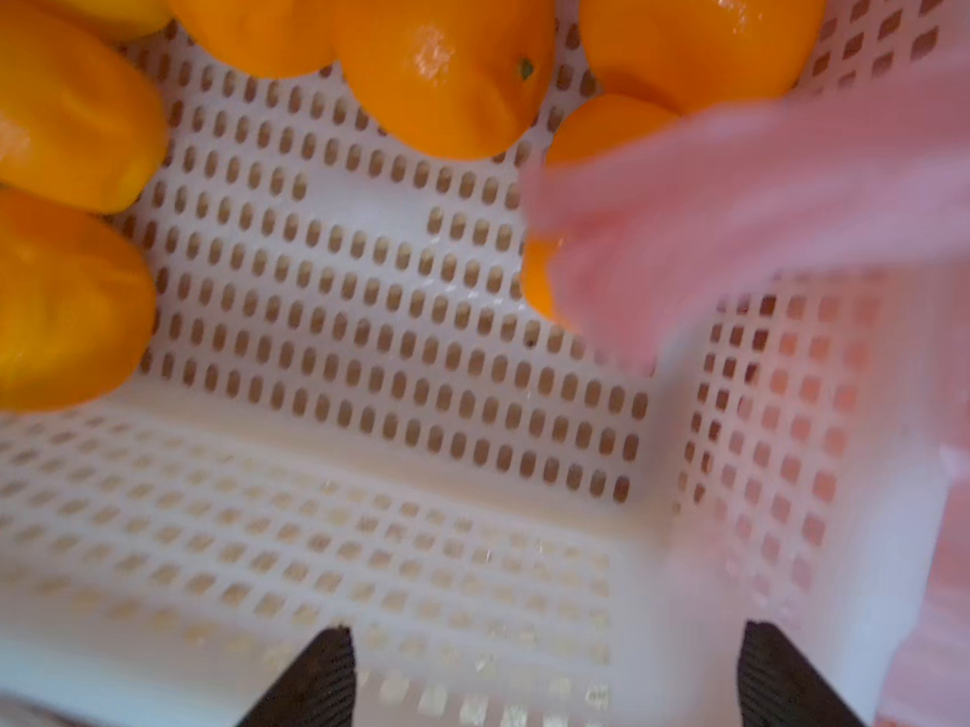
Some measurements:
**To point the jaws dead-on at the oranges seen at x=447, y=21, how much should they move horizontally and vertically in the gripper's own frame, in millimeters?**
Left: 30 millimeters; up: 87 millimeters.

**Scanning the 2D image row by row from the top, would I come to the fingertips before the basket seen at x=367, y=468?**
No.

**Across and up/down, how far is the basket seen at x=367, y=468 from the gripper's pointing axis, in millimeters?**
Left: 74 millimeters; down: 60 millimeters.

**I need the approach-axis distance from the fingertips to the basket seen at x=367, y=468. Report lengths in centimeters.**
~11.8 centimeters.

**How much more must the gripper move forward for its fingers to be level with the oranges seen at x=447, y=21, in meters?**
~0.118 meters.

